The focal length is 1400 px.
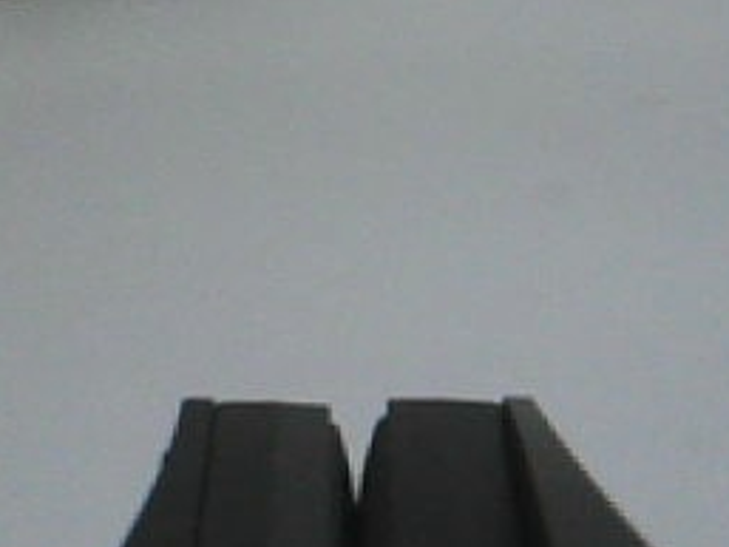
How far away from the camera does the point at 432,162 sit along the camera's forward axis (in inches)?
63.82

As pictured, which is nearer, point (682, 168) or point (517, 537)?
point (517, 537)

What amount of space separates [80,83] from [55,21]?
0.156 meters

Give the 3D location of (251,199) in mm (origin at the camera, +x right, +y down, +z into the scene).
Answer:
(-128, -83, 1580)

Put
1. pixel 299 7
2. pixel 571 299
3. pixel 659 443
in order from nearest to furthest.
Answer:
1. pixel 659 443
2. pixel 571 299
3. pixel 299 7

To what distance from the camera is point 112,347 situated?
4.639 feet

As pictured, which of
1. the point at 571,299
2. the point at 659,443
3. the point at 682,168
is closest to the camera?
the point at 659,443

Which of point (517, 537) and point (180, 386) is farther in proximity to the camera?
point (180, 386)

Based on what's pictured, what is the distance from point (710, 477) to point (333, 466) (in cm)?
121.4

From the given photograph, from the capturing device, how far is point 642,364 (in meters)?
1.388

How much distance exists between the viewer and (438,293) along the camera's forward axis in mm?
1465

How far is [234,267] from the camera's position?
1494mm

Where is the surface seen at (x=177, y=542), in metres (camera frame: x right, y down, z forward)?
(-0.015, 0.021, 0.112)

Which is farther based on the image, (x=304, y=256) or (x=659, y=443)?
(x=304, y=256)

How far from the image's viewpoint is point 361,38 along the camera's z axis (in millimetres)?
1815

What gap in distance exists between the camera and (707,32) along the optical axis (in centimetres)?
181.4

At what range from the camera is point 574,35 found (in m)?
1.813

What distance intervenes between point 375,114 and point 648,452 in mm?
577

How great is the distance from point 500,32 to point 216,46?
371 millimetres

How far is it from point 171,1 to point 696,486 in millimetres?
1001

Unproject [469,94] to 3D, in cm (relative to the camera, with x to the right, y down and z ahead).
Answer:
(12.9, -21.9, 171.7)

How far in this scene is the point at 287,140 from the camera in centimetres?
165.6

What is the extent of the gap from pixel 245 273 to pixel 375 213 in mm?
167
